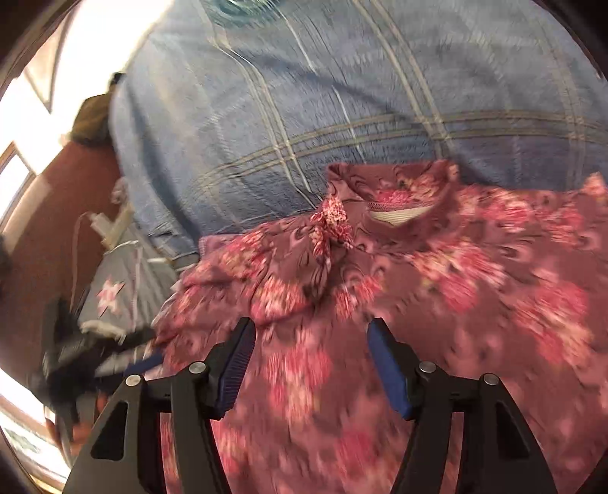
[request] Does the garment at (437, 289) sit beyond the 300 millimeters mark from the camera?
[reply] no
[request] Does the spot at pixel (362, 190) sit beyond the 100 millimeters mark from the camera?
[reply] yes
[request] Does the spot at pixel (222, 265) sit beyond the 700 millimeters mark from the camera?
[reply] no
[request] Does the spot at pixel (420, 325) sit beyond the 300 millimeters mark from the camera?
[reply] no
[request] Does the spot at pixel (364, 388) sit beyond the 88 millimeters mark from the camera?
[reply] yes
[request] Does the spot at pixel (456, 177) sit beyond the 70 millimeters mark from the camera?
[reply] yes
